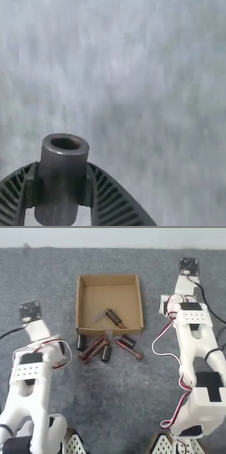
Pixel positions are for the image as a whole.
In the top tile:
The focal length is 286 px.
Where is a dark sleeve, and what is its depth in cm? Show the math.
Position in the image: (61, 185)
Endpoints: (42, 179), (85, 183)
Size in pixels = √((85 − 42)² + (183 − 179)²) = 43 px
Real size ≈ 1.8 cm
Depth = focal length × real size ÷ size in pixels = 286 × 1.8 ÷ 43 = 12.0 cm
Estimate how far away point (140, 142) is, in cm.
18.1
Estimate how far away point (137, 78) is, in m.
0.190
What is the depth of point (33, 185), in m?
0.116
